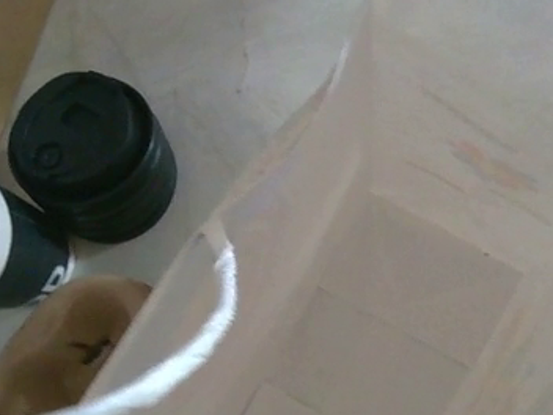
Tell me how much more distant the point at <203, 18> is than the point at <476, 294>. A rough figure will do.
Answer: Approx. 0.07 m
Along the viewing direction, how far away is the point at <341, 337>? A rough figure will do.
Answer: Approx. 0.38 m
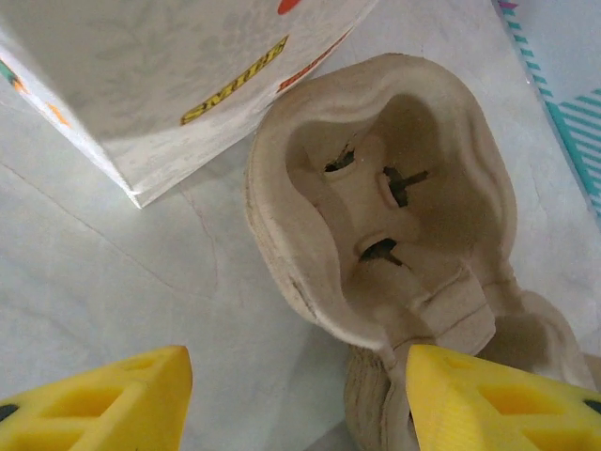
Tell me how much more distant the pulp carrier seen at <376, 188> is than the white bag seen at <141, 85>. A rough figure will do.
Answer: Approx. 0.13 m
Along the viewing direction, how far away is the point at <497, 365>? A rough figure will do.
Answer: Approx. 0.08 m
